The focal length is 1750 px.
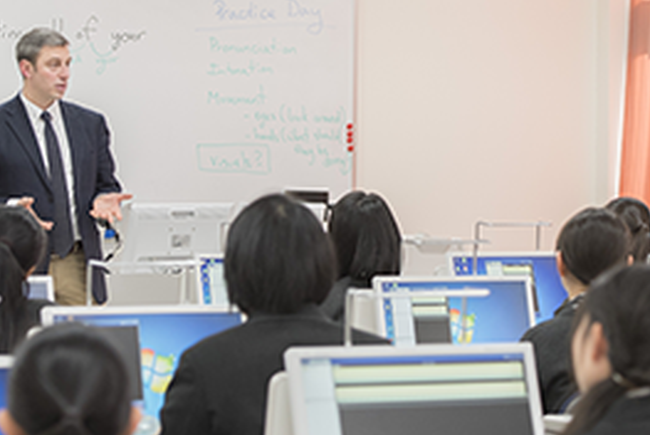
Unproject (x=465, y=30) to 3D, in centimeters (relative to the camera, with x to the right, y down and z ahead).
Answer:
(81, -107, 1000)

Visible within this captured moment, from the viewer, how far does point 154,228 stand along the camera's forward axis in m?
6.65

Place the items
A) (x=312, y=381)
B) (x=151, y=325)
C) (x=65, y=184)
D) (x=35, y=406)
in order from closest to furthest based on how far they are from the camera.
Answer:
(x=35, y=406) < (x=312, y=381) < (x=151, y=325) < (x=65, y=184)

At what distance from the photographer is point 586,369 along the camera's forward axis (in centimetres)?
248

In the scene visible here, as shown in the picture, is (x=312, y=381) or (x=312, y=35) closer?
(x=312, y=381)

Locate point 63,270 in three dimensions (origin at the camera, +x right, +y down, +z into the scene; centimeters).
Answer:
(-92, 19, 624)

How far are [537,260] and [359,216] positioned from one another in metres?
1.27

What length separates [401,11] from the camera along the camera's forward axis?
32.3 ft

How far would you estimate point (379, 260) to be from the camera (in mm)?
5056

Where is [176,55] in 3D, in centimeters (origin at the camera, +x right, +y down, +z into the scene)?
(-79, -87, 941)

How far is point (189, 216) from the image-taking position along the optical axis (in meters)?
6.73

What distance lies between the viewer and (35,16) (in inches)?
361

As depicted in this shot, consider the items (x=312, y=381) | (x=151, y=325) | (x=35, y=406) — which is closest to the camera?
(x=35, y=406)

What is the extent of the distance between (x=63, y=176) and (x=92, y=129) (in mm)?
204

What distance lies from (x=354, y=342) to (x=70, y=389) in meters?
1.66

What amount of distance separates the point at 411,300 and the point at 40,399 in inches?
106

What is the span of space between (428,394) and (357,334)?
68 cm

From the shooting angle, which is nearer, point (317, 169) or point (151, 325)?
point (151, 325)

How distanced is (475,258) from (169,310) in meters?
1.95

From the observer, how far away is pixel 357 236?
5072mm

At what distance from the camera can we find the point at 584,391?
2497 millimetres

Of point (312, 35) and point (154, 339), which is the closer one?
point (154, 339)

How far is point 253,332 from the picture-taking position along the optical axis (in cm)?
336
